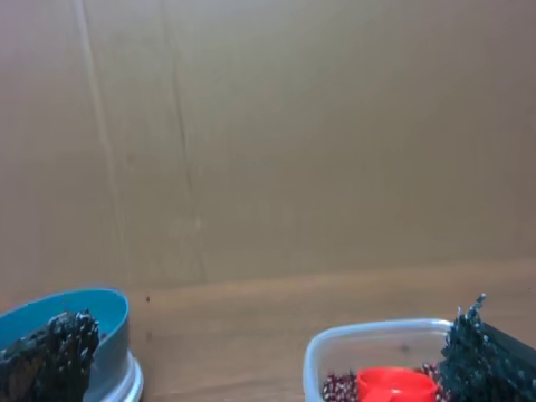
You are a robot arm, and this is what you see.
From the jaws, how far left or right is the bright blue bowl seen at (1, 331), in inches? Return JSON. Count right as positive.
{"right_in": -11.9}
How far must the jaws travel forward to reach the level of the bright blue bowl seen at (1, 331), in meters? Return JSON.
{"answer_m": 0.224}
